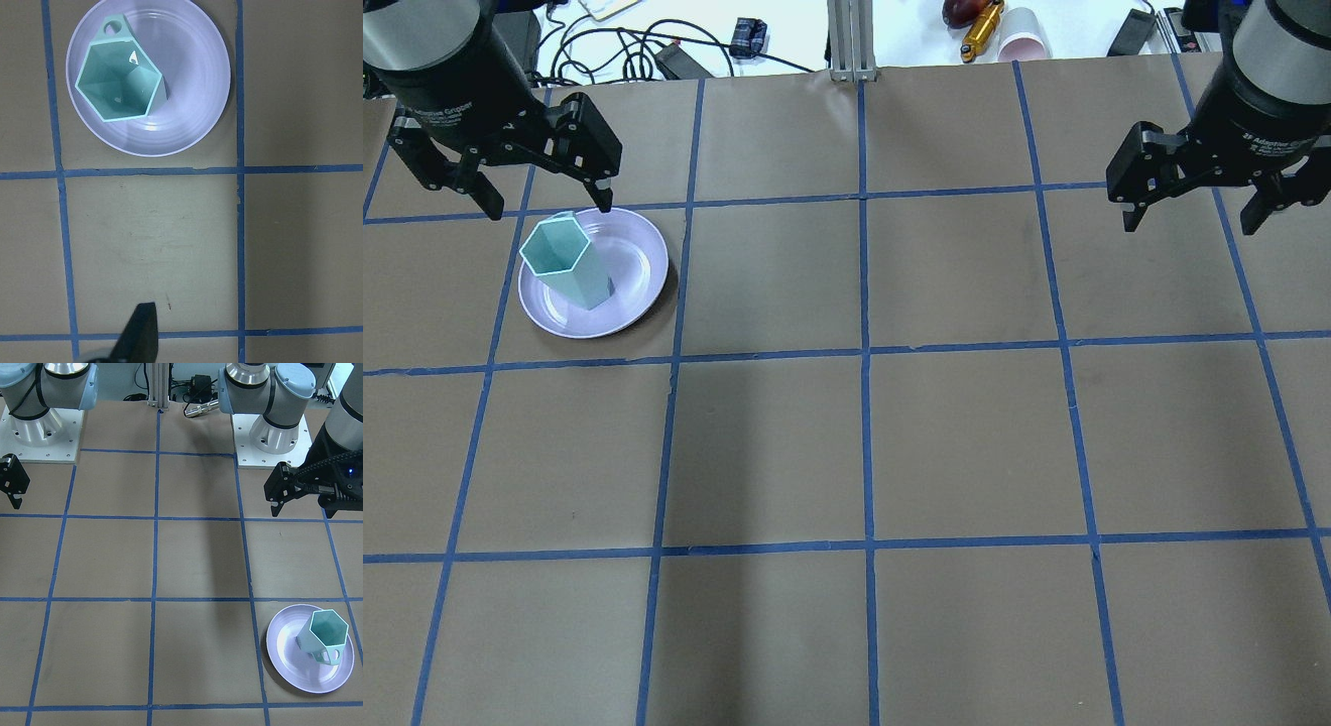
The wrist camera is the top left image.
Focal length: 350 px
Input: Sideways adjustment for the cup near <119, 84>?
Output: Left: 16.1 cm.
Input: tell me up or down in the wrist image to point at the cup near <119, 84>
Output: Up.
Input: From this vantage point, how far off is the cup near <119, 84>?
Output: 44.9 cm.
